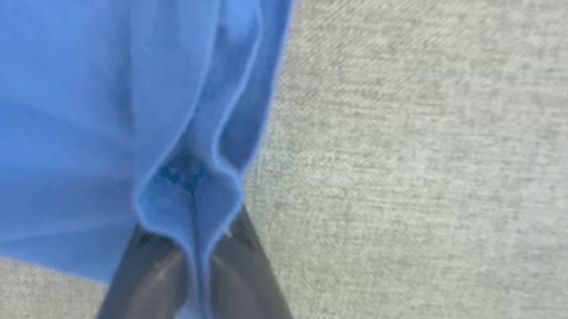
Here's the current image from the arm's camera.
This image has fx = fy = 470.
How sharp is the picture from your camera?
Rather blurry and soft.
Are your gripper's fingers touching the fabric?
Yes, the dark fingers at the bottom edge are gripping the fabric.
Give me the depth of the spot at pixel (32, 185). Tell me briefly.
Approximately 3.4 inches.
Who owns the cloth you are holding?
Can't tell from a photo.
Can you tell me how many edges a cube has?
A cube has twelve edges.
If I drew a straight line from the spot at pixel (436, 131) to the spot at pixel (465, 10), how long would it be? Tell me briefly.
Best guess: 0.9 inches.
